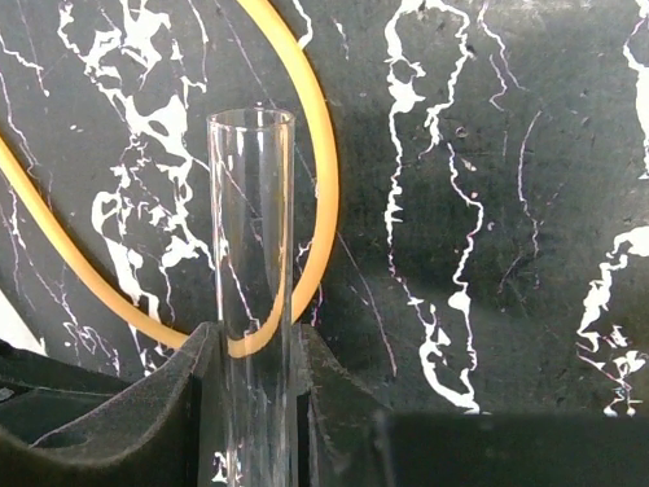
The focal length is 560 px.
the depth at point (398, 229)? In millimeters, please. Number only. 190
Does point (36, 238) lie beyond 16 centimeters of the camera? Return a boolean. True
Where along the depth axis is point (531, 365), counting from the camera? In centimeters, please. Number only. 18.9
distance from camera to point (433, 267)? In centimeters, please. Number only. 19.0
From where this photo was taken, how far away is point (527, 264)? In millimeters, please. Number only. 179
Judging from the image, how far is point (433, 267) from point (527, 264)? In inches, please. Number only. 1.1
